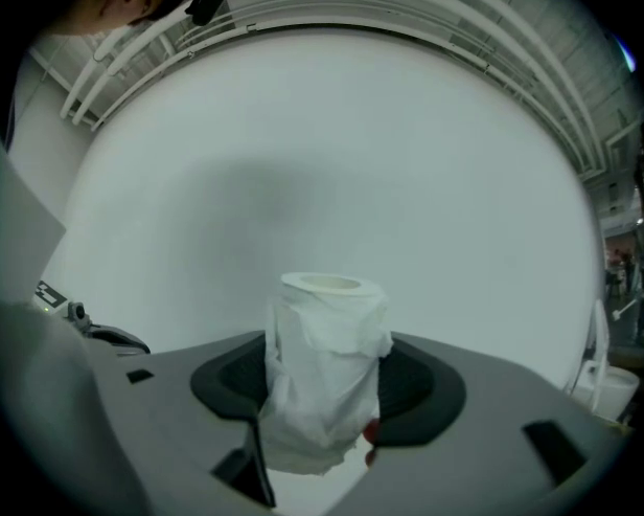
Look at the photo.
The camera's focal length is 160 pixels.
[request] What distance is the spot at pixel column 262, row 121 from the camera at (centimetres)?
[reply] Approximately 24.9 cm
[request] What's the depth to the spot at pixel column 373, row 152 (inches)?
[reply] Approximately 9.3 in
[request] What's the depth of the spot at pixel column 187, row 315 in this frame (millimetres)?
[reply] Approximately 207 mm
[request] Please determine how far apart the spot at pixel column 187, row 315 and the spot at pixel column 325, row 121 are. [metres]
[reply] Approximately 0.425 m
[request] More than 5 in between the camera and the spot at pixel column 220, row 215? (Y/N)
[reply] Y
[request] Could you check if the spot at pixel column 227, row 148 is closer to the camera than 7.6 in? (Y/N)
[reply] N
